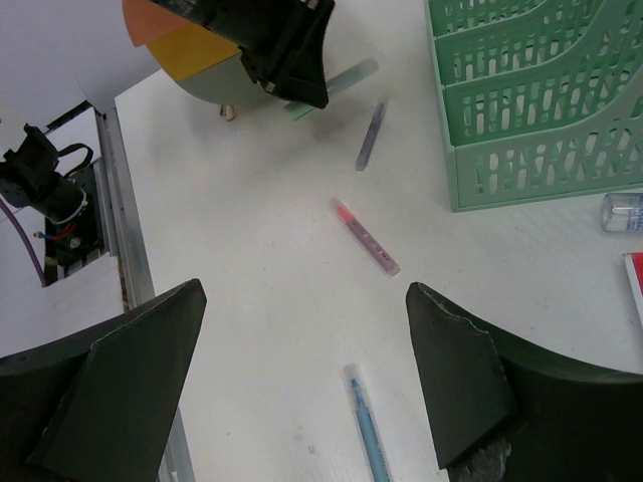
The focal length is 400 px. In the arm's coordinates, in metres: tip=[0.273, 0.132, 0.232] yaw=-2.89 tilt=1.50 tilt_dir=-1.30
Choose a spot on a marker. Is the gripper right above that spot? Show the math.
Marker: pixel (358, 230)
Where the gripper would land: (392, 412)
Offset right in the image ≈ -0.018 m
Offset up in the image ≈ 0.179 m
Image right, in the arm's axes = (cos(yaw), sin(yaw)) = (cos(-2.89), sin(-2.89)) = (-0.969, -0.249)
Image up, in the arm's axes = (-sin(yaw), cos(yaw)) = (0.249, -0.969)
Move = offset right * image right + offset up * image up = -0.018 * (-0.969, -0.249) + 0.179 * (0.249, -0.969) = (0.062, -0.169) m
New position = tip + move = (0.273, 0.132) + (0.062, -0.169) = (0.335, -0.037) m
Length of the move = sqrt(0.062^2 + (-0.169)^2) = 0.180 m
Lined up (within 0.02 m)? 0.180 >= 0.02, so no
